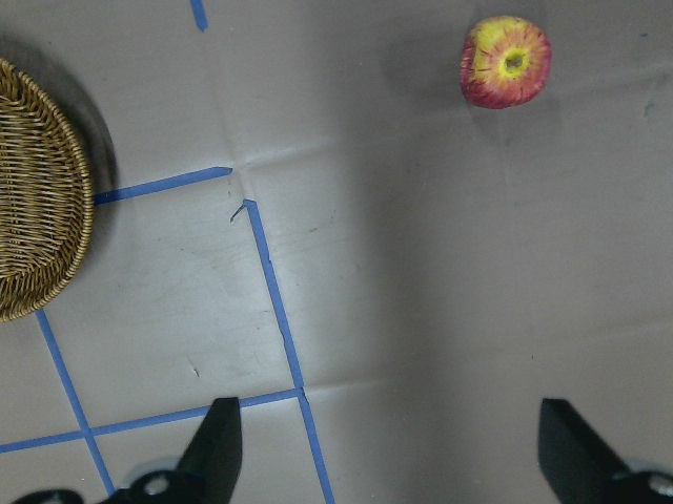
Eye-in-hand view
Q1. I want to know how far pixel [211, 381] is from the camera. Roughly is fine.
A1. About 0.51m.

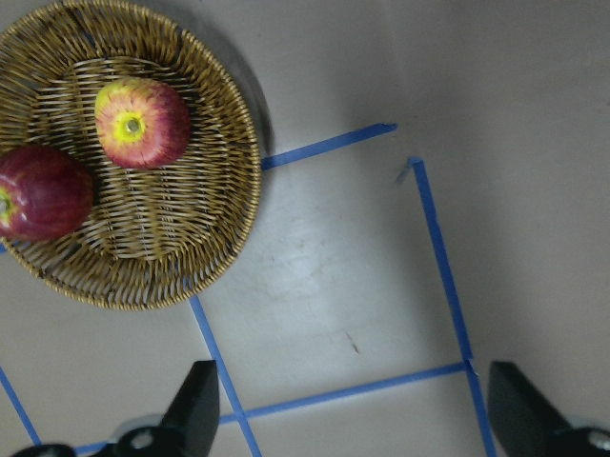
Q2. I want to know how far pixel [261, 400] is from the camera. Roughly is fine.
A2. About 0.45m.

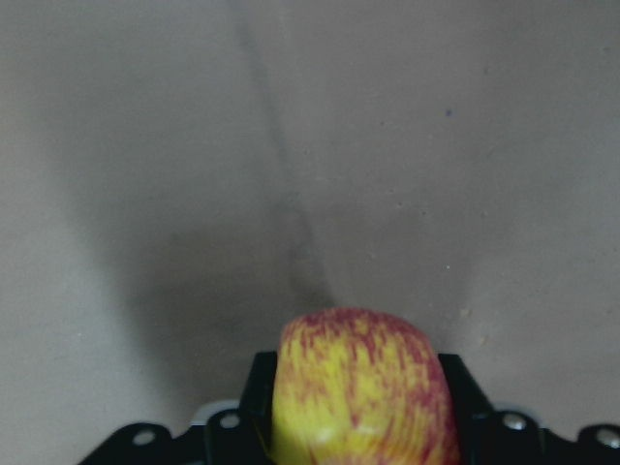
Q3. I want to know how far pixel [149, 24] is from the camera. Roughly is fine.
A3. About 0.15m.

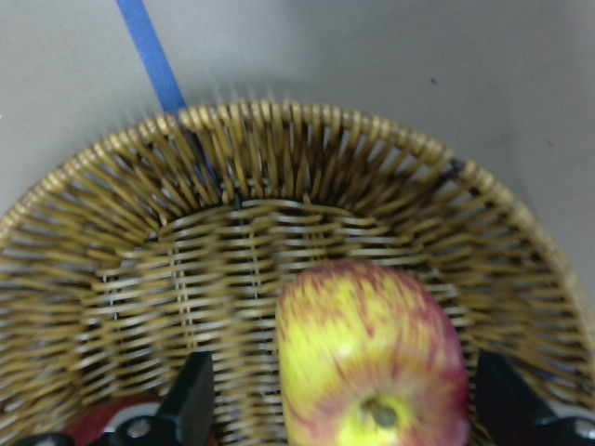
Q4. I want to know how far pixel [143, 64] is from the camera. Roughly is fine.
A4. About 0.17m.

